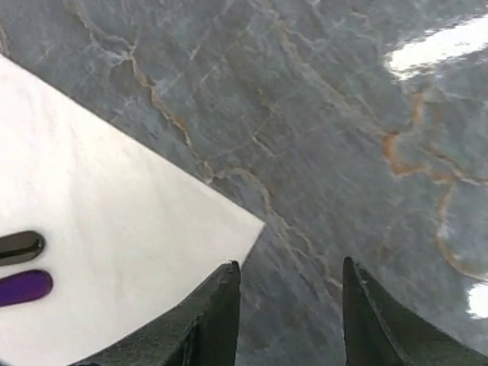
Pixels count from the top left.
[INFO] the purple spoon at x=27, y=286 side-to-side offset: left by 100 mm
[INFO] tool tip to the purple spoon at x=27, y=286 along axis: 19 mm
